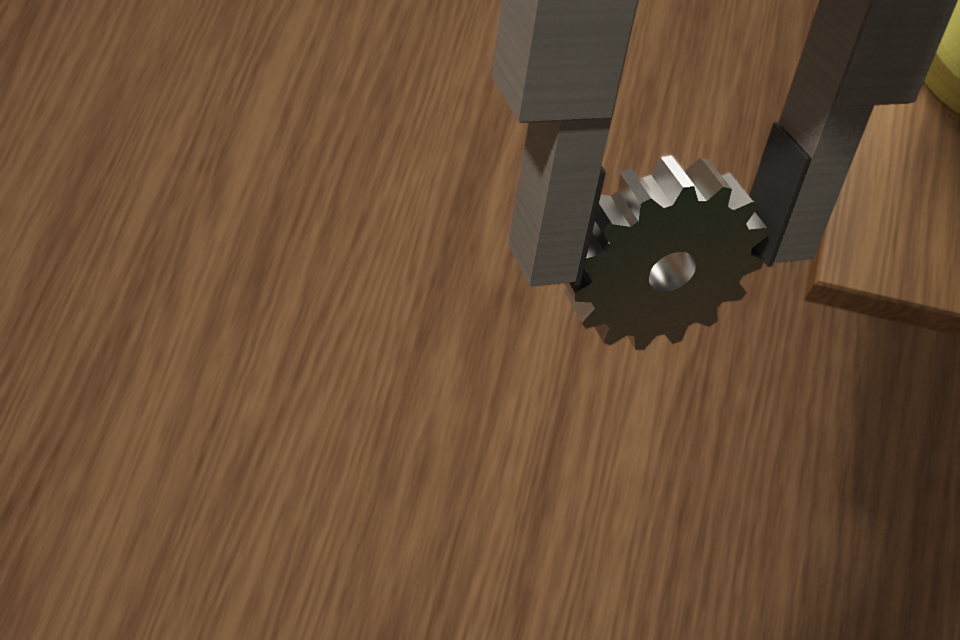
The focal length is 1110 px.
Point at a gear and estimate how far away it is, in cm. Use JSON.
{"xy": [656, 230], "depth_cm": 28.9}
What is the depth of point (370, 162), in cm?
173.8
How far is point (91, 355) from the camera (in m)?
1.614
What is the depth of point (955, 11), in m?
0.737
